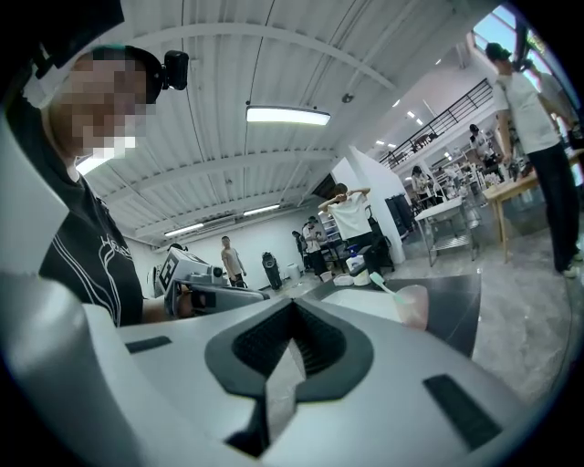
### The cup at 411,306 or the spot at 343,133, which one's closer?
the cup at 411,306

